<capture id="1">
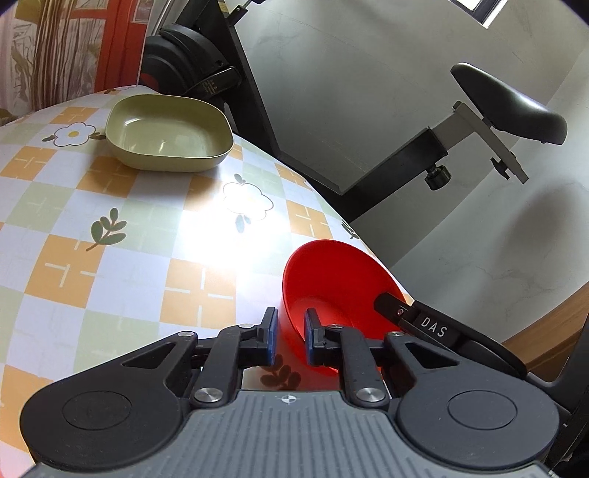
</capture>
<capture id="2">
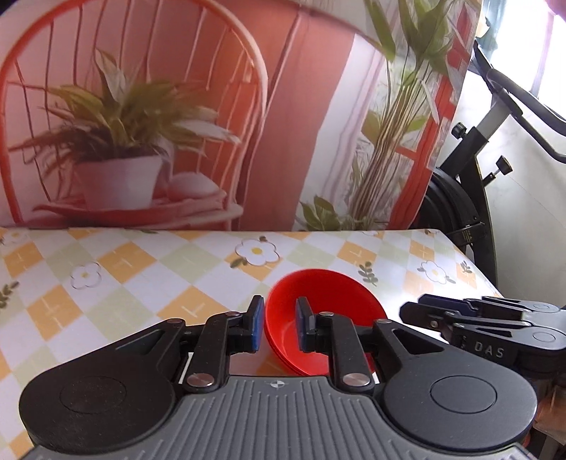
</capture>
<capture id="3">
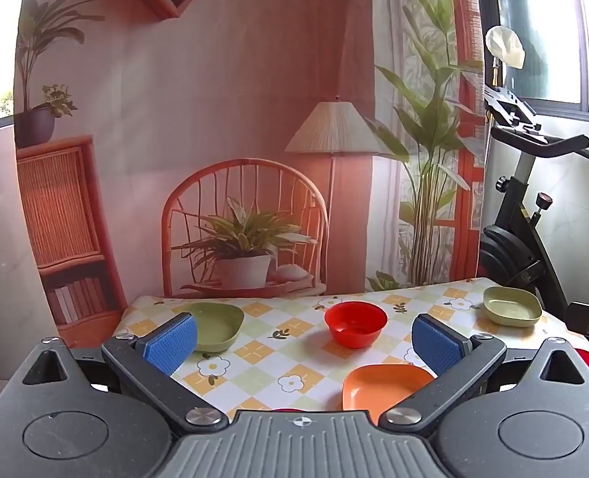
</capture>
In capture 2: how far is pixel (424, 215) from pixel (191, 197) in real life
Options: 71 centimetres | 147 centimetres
71 centimetres
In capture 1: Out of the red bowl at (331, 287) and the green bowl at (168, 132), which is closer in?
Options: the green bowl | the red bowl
the red bowl
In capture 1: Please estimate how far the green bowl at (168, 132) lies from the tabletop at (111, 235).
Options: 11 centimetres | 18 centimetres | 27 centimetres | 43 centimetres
18 centimetres
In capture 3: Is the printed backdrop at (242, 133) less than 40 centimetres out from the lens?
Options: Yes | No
No
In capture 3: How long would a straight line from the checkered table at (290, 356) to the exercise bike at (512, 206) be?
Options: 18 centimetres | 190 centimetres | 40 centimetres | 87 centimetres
87 centimetres
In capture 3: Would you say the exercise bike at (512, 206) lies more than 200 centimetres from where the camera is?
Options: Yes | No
No
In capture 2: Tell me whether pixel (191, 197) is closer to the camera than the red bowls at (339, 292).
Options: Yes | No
No
